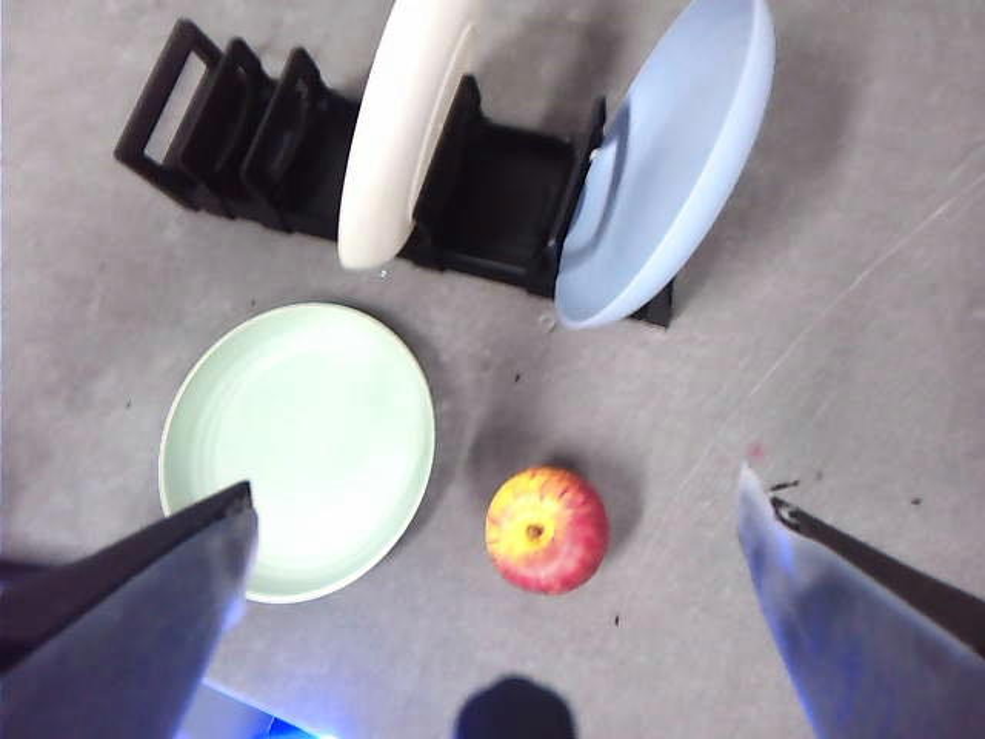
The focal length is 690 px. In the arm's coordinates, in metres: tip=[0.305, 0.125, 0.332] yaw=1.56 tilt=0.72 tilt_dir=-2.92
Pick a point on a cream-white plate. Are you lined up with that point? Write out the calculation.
Cream-white plate: pixel (404, 123)
Going straight down, the gripper lands at: (592, 567)
Gap right in the picture ≈ -0.078 m
Gap up in the picture ≈ 0.202 m
Picture right, in the arm's axes = (cos(yaw), sin(yaw)) = (cos(1.56), sin(1.56)) = (0.011, 1.000)
Picture up, in the arm's axes = (-sin(yaw), cos(yaw)) = (-1.000, 0.011)
Move = gap right * picture right + gap up * picture up = -0.078 * (0.011, 1.000) + 0.202 * (-1.000, 0.011) = (-0.203, -0.076) m
Goal = tip + move = (0.305, 0.125) + (-0.203, -0.076) = (0.102, 0.049) m
Length of the move = sqrt((-0.203)^2 + (-0.076)^2) = 0.217 m
Lined up (within 0.02 m)? 0.217 >= 0.02, so no
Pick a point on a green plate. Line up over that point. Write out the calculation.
Green plate: pixel (300, 447)
Going straight down, the gripper lands at: (592, 567)
Gap right in the picture ≈ -0.204 m
Gap up in the picture ≈ 0.083 m
Picture right, in the arm's axes = (cos(yaw), sin(yaw)) = (cos(1.56), sin(1.56)) = (0.011, 1.000)
Picture up, in the arm's axes = (-sin(yaw), cos(yaw)) = (-1.000, 0.011)
Move = gap right * picture right + gap up * picture up = -0.204 * (0.011, 1.000) + 0.083 * (-1.000, 0.011) = (-0.085, -0.203) m
Goal = tip + move = (0.305, 0.125) + (-0.085, -0.203) = (0.220, -0.078) m
Length of the move = sqrt((-0.085)^2 + (-0.203)^2) = 0.220 m
Already lined up (within 0.02 m)? 0.220 >= 0.02, so no
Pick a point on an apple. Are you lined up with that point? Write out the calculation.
Apple: pixel (545, 530)
Going straight down, the gripper lands at: (592, 567)
Gap right in the picture ≈ -0.024 m
Gap up in the picture ≈ 0.020 m
Picture right, in the arm's axes = (cos(yaw), sin(yaw)) = (cos(1.56), sin(1.56)) = (0.011, 1.000)
Picture up, in the arm's axes = (-sin(yaw), cos(yaw)) = (-1.000, 0.011)
Move = gap right * picture right + gap up * picture up = -0.024 * (0.011, 1.000) + 0.020 * (-1.000, 0.011) = (-0.020, -0.024) m
Goal = tip + move = (0.305, 0.125) + (-0.020, -0.024) = (0.285, 0.101) m
Length of the move = sqrt((-0.020)^2 + (-0.024)^2) = 0.031 m
Lined up (within 0.02 m)? 0.031 >= 0.02, so no
